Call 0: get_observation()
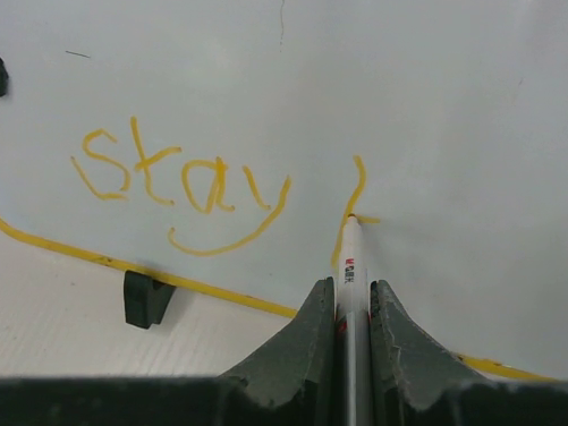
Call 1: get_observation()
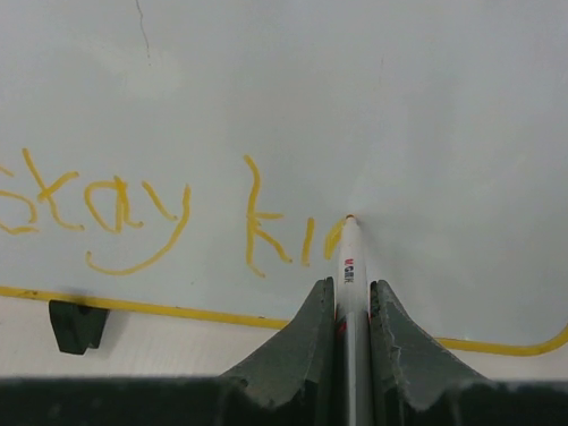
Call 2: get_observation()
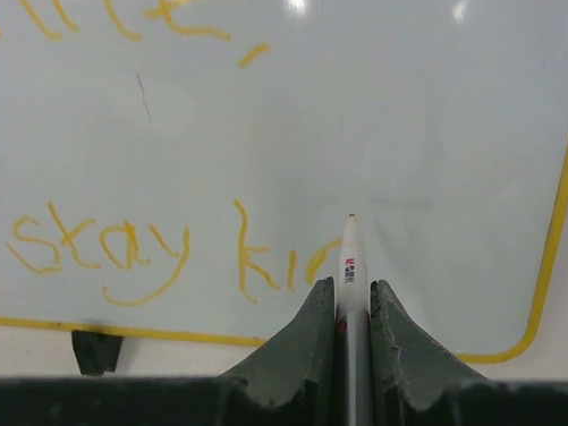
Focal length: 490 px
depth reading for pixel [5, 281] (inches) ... 12
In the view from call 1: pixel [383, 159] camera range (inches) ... 8
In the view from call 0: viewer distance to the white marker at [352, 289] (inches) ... 6
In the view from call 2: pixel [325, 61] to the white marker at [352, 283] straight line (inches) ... 4
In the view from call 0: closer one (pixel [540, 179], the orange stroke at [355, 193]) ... pixel [540, 179]
